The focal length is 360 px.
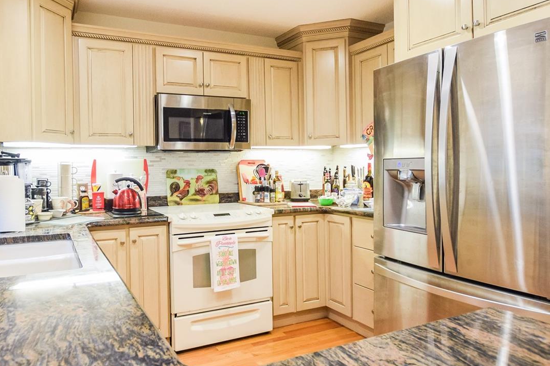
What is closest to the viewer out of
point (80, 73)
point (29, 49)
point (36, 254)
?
point (36, 254)

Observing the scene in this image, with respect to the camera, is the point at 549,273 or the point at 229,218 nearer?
the point at 549,273

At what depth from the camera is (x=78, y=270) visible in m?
1.13

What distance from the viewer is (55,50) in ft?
7.04

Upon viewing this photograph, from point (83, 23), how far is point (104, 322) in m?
2.78

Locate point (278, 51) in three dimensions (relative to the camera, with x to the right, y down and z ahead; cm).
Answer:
(1, -124, 327)

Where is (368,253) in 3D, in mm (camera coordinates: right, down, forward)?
(649, 498, 2804)

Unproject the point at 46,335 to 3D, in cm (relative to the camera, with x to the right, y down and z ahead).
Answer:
(-45, 30, 67)

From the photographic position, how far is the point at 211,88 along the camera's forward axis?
298cm

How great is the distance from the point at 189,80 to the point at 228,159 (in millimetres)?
869

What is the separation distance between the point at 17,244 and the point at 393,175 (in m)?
2.07

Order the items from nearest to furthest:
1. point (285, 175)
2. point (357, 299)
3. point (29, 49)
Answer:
point (29, 49) < point (357, 299) < point (285, 175)

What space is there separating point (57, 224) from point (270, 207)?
1608mm

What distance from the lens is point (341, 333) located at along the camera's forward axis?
3.00m

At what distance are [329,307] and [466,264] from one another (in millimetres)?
1538

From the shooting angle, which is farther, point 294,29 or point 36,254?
point 294,29

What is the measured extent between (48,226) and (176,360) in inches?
68.4

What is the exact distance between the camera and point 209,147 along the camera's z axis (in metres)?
2.93

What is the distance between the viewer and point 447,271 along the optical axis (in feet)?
6.58

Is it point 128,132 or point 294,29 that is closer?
point 128,132

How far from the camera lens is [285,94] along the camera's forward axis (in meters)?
3.36

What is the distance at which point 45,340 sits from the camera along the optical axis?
25.6 inches

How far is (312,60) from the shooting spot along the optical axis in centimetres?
332
